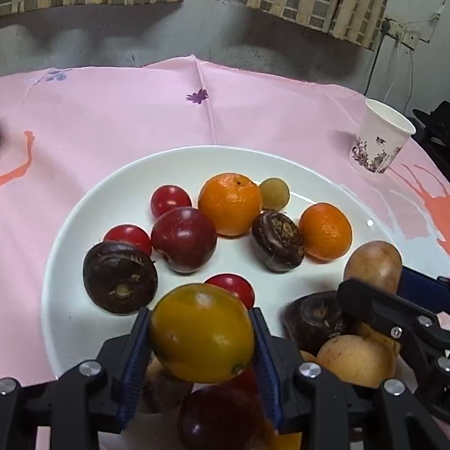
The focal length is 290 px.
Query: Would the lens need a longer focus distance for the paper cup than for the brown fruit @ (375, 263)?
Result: Yes.
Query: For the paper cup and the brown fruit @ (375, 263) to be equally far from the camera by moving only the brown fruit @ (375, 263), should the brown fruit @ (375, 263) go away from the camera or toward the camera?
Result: Away from the camera.
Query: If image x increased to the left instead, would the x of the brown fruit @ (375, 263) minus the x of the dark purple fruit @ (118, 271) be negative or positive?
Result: Negative.
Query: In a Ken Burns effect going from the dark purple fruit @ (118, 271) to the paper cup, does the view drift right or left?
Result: Right.
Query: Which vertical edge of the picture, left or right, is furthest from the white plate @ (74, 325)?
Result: Right.
